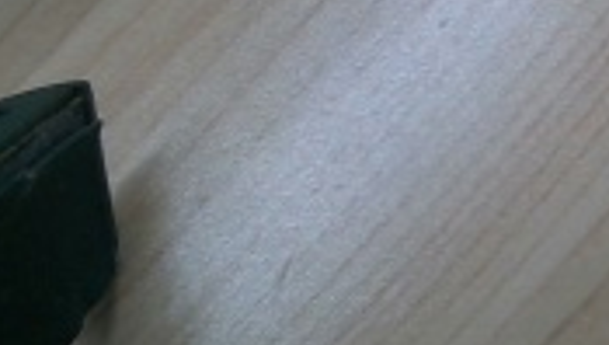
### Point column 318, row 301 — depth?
That's 9.6 cm.

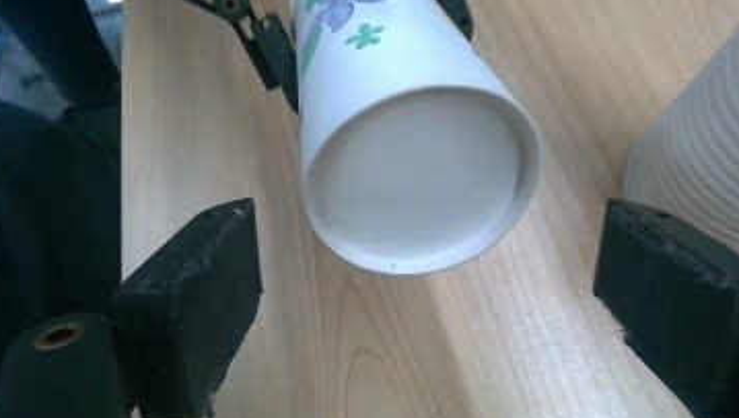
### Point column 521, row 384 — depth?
That's 17.5 cm.

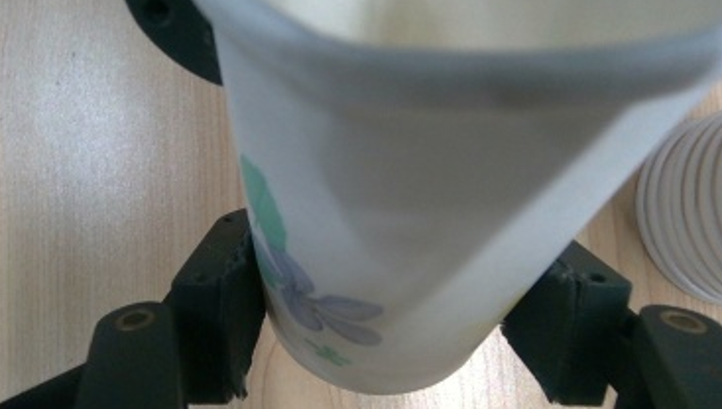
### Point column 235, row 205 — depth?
That's 14.7 cm.

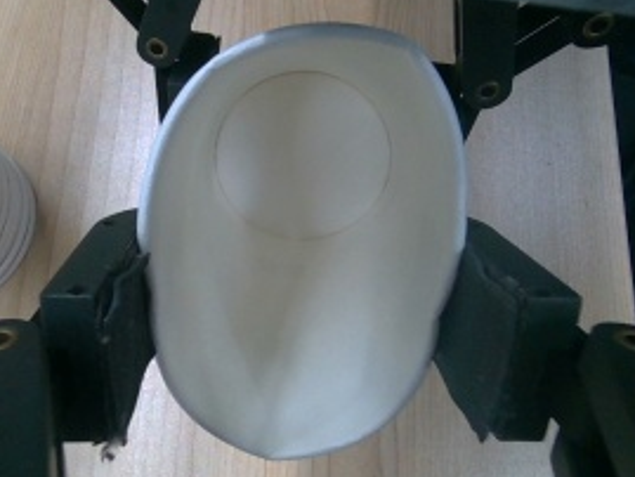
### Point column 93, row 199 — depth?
That's 20.2 cm.

